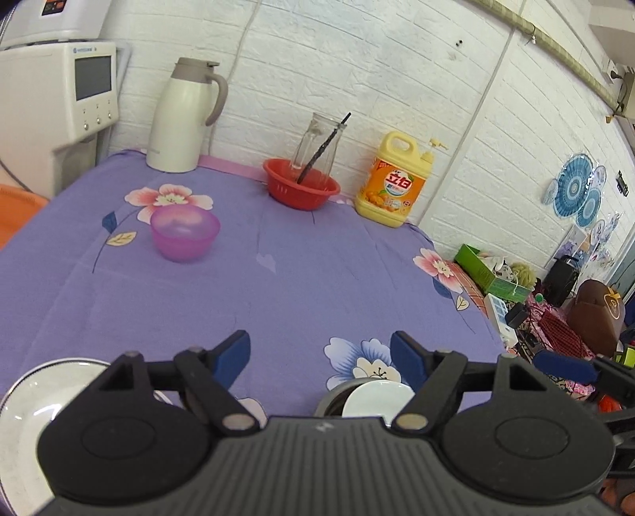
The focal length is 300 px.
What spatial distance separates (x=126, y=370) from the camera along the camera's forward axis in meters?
0.077

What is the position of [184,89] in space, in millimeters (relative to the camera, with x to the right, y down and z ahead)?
(-292, -354, 473)

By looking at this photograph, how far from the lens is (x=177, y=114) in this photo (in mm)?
495

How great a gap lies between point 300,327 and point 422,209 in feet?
2.201

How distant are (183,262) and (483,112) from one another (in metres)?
0.873

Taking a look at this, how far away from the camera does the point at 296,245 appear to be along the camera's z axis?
508mm

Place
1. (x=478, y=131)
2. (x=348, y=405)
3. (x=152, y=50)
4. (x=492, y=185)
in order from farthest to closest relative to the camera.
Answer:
(x=492, y=185)
(x=478, y=131)
(x=152, y=50)
(x=348, y=405)

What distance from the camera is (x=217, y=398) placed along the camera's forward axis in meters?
0.067

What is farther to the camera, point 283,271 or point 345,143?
point 345,143

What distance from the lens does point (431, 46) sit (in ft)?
1.933

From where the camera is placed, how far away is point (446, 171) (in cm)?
81.8

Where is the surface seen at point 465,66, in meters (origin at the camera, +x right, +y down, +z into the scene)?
(0.385, -0.553, 0.626)

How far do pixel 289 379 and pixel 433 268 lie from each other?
0.480 m

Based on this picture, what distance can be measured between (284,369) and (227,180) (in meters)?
0.479

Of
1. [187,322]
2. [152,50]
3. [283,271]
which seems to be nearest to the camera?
[187,322]

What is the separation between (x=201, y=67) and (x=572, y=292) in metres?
1.766

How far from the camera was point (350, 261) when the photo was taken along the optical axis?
536 mm

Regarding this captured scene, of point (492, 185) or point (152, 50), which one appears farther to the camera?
point (492, 185)

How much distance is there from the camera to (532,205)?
94.2 centimetres

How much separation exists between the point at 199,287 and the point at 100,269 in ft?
0.445

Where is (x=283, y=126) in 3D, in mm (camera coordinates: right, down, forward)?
(-111, -344, 678)

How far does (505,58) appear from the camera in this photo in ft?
1.991

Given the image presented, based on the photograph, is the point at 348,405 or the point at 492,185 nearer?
the point at 348,405
